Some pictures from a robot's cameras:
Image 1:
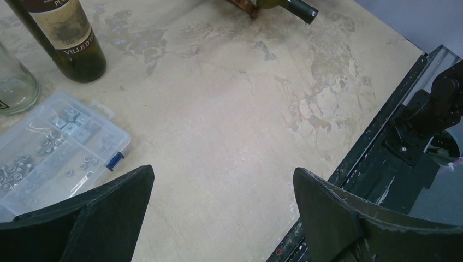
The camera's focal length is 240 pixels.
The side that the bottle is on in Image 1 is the left.
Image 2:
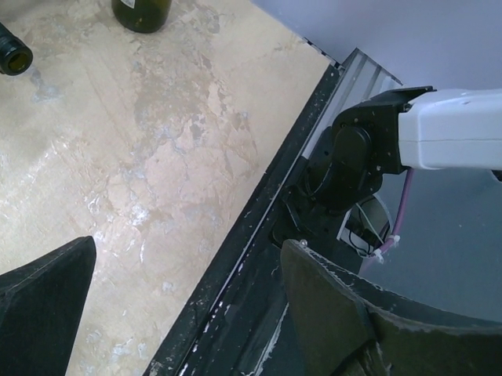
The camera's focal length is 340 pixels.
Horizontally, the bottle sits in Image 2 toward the left.
